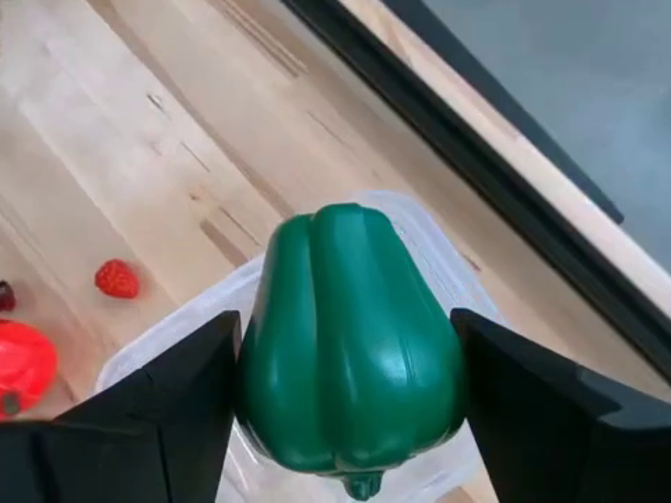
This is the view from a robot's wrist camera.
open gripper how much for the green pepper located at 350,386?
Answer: 4.4cm
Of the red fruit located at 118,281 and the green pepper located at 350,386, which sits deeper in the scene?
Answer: the red fruit
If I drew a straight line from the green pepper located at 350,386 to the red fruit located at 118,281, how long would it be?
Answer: 24.1cm
